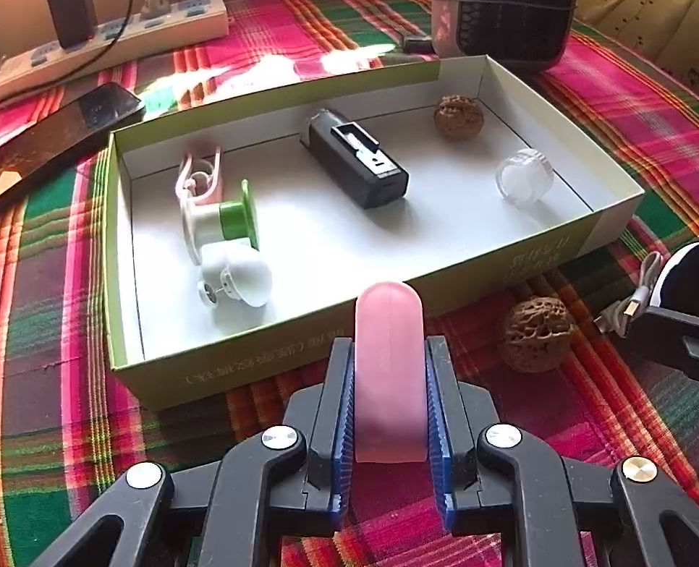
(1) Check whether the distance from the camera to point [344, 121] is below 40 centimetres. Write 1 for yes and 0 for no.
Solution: 1
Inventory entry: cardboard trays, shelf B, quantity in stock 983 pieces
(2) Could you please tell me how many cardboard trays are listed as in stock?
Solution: 983 pieces
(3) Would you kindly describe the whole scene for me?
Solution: A shallow box with green edges and a white interior sits on a colourful plaid cloth, holding a walnut, a black device, a small clear container and some white, pink and green items. In the foreground, a dark gripper with blue pads holds a pink object with a rounded end, and another walnut lies nearby on the cloth. A phone and a power strip are at the upper left, and bright sunlight falls across the cloth behind the box.
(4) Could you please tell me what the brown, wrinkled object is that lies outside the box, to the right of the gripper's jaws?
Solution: A walnut
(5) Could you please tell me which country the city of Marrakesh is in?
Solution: Morocco
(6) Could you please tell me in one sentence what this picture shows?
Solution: A gripper holds a pink, rounded object in front of a shallow green and white box of small items on a plaid tablecloth.
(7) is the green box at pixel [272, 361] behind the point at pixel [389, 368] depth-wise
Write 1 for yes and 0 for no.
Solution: 1
